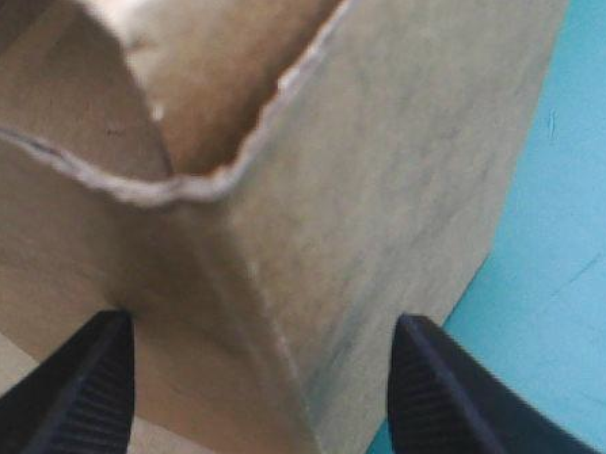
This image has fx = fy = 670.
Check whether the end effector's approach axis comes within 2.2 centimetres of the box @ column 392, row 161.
No.
